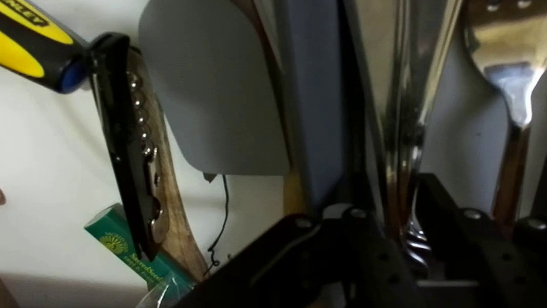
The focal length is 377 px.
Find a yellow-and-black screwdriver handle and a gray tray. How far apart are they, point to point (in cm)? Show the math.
Yellow-and-black screwdriver handle: pixel (35, 40), depth ~ 15.6 cm
Gray tray: pixel (312, 84), depth ~ 12.7 cm
Difference in the image plane ~ 11.8 cm
Depth difference = 15.6 - 12.7 = 2.9 cm
Distance = sqrt(difference in the image plane**2 + depth difference**2) = sqrt(11.8**2 + 2.9**2) = 12.2 cm
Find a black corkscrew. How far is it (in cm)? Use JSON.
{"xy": [120, 141], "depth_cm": 17.6}
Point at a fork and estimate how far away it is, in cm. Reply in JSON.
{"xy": [517, 74], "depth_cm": 14.6}
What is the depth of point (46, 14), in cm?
17.1
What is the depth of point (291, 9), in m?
0.110
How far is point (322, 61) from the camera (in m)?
0.127
